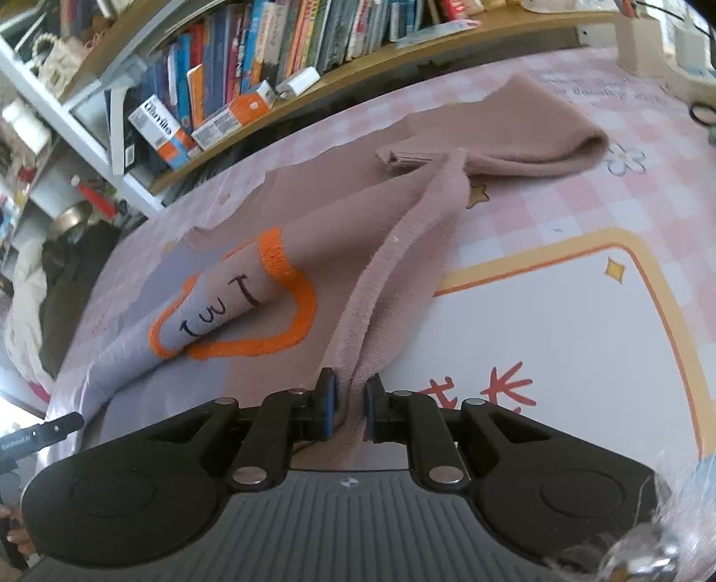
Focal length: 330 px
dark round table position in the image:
No dark round table visible
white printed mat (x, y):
(560,340)
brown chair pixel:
Not in the image
